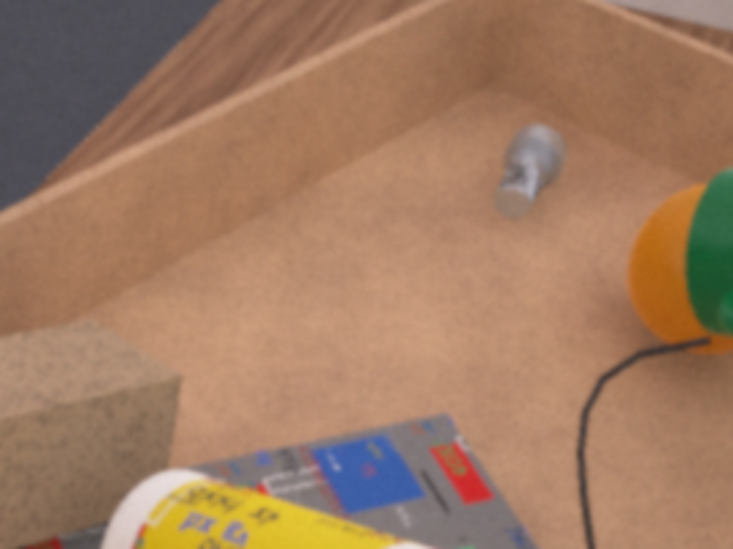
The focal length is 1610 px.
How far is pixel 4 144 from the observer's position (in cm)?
227.5

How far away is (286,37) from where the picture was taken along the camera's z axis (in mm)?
995

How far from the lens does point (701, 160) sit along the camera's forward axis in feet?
2.92

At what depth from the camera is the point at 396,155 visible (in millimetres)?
891

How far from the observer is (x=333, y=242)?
0.82 m

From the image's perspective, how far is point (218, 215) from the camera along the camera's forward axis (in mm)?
804

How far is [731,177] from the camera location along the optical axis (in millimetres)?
681

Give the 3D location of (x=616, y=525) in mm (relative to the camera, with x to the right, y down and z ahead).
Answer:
(104, 104, 674)

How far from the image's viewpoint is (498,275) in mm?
809

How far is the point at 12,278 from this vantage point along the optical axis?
0.70 meters
